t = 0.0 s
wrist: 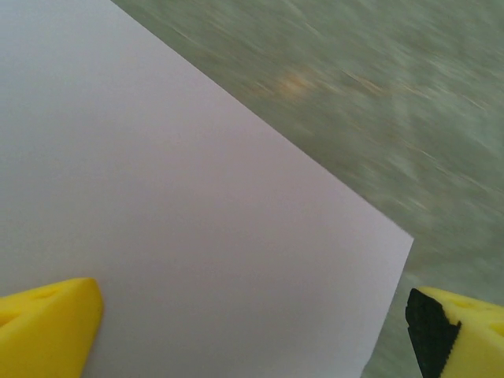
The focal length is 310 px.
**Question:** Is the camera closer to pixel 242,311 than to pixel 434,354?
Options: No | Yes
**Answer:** No

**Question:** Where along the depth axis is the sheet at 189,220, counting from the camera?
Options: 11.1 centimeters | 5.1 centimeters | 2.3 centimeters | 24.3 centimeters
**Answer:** 11.1 centimeters

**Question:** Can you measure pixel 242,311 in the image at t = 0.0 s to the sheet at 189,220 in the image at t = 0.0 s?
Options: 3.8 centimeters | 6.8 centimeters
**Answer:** 3.8 centimeters

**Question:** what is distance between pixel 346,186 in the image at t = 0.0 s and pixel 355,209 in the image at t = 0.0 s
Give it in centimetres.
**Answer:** 1.1 centimeters.

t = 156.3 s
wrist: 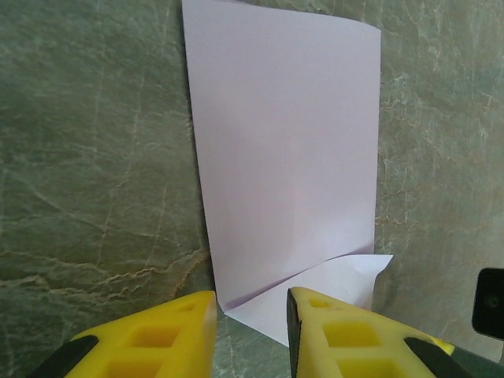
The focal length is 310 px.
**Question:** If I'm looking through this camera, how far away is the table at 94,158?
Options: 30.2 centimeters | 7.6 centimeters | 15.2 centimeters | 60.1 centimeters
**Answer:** 7.6 centimeters

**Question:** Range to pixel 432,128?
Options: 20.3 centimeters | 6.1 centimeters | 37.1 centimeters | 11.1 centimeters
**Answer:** 20.3 centimeters

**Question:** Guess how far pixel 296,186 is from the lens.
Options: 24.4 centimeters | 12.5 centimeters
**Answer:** 12.5 centimeters

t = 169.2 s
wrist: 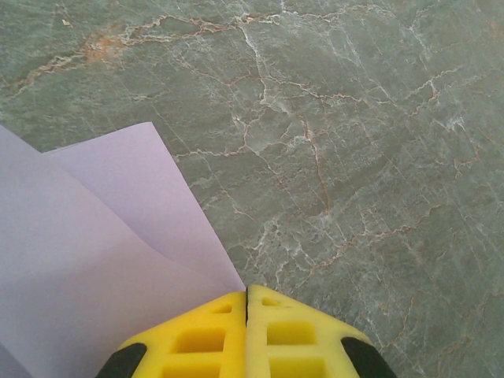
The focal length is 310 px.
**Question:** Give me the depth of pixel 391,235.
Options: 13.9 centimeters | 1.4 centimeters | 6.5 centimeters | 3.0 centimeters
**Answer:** 13.9 centimeters

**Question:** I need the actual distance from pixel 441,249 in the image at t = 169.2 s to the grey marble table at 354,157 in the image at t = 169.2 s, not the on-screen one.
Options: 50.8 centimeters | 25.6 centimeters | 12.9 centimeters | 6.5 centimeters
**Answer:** 6.5 centimeters

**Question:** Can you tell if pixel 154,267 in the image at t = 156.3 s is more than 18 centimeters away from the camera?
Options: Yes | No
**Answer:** No

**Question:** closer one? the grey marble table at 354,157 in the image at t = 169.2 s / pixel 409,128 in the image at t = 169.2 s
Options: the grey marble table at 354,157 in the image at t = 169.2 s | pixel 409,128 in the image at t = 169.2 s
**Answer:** the grey marble table at 354,157 in the image at t = 169.2 s

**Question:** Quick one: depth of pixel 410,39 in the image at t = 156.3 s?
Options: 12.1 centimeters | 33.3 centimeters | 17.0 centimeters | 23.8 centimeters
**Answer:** 17.0 centimeters

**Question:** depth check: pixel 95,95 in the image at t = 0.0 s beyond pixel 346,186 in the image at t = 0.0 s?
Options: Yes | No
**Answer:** No

